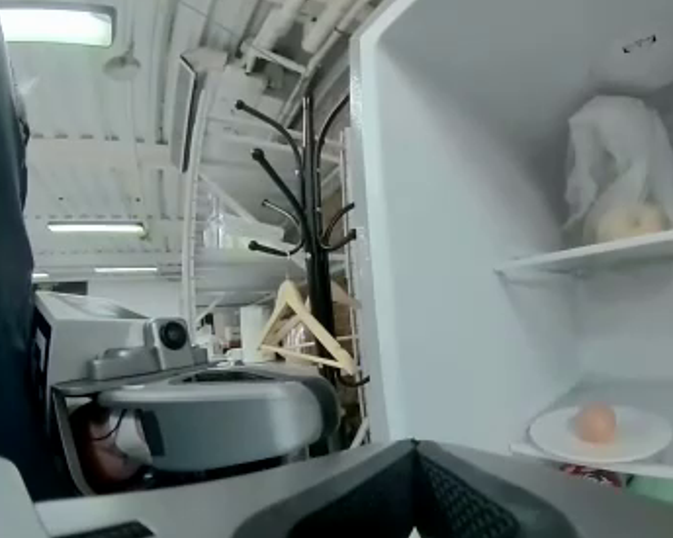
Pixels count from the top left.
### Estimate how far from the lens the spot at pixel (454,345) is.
Looks like 0.234 m.

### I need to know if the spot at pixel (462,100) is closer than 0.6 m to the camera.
yes

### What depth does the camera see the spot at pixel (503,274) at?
The depth is 0.288 m.

